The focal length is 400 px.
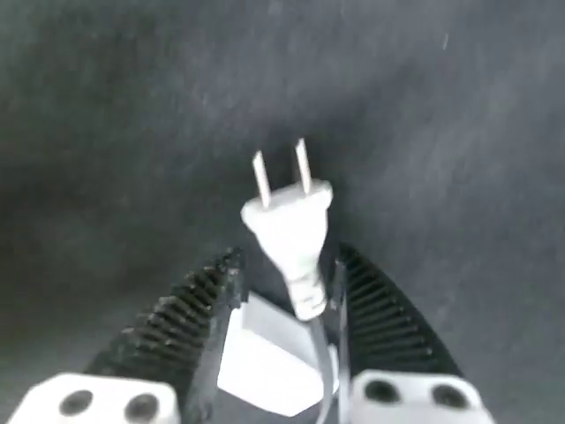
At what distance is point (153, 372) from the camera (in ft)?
0.265

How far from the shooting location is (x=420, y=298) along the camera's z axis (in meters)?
0.142

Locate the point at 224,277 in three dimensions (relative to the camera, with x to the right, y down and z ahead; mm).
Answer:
(-15, 21, 116)

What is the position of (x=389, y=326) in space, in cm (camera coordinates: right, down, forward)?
(2.6, 2.8, 9.4)

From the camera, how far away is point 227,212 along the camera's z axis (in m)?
0.129

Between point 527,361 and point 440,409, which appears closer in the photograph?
point 440,409

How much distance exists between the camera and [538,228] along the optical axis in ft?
0.398

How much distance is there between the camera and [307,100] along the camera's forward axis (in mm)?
107

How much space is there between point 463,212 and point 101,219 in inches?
4.56

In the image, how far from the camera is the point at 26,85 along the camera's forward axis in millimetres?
112

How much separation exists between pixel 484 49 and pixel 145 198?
0.340ft

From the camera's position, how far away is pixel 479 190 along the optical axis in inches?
4.59

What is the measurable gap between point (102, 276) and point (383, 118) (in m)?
0.113

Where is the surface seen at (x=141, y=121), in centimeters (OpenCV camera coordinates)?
(-3.9, -2.4, 11.5)

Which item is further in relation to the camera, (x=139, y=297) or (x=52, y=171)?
(x=139, y=297)

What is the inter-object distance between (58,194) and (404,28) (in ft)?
0.374

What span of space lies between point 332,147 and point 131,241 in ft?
0.251

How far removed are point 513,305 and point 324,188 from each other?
8.3 cm

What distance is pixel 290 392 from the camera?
145 millimetres

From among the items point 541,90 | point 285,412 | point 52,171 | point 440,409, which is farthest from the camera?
point 285,412

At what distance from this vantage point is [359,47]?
0.099 metres

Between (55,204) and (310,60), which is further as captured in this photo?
(55,204)

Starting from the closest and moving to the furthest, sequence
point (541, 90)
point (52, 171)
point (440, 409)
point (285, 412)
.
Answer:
point (440, 409) < point (541, 90) < point (52, 171) < point (285, 412)
